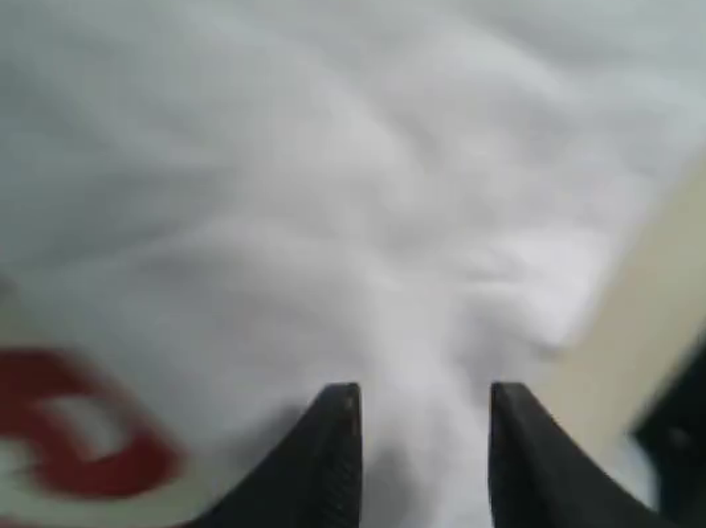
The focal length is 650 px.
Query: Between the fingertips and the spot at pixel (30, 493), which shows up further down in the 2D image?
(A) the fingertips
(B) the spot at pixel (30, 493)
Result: B
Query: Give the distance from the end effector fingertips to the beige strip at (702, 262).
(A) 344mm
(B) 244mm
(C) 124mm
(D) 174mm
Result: C
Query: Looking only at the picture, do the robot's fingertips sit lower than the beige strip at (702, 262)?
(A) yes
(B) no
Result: A
